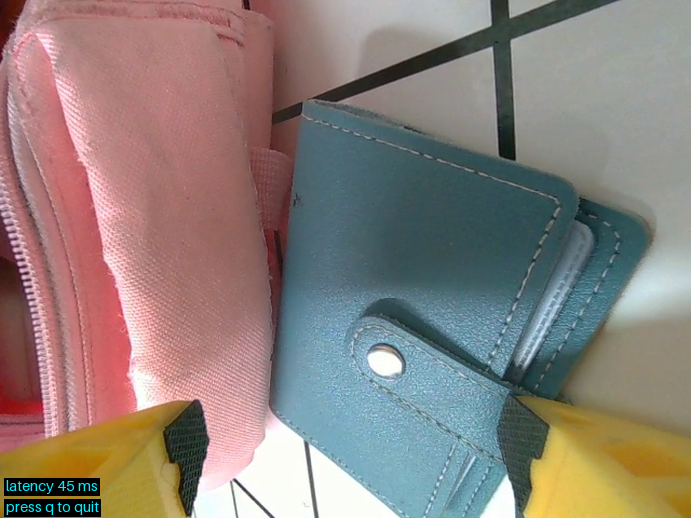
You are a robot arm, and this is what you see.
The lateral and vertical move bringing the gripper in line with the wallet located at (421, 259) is 0.015 m to the right and 0.032 m up.
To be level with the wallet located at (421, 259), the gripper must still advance 0.016 m.
